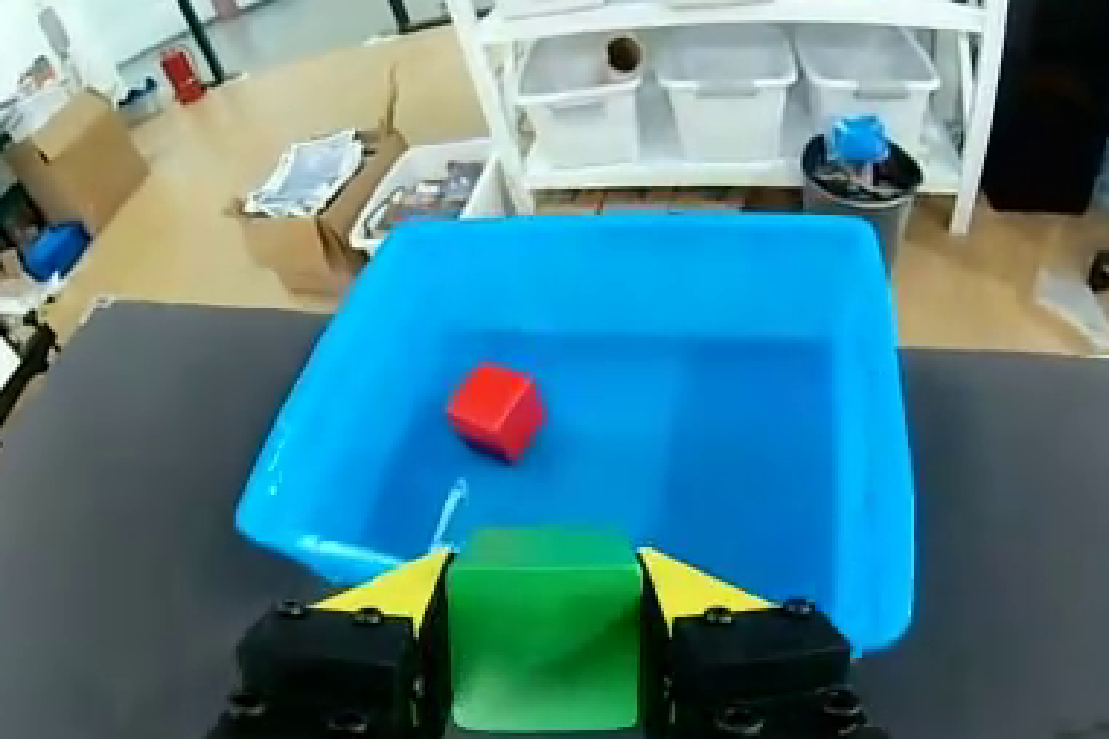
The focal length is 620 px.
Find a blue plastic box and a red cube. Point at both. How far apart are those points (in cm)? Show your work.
Blue plastic box: at (694, 388), depth: about 27.4 cm
Red cube: at (496, 408), depth: about 25.6 cm
Difference in the image plane: about 8.7 cm
Depth difference = 27.4 - 25.6 = 1.8 cm
Total distance = sqrt(difference in the image plane^2 + depth difference^2) = sqrt(8.7^2 + 1.8^2) = 8.9 cm
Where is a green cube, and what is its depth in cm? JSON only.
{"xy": [542, 650], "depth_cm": 9.6}
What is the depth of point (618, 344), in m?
0.299
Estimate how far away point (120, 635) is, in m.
0.240
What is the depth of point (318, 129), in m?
2.267
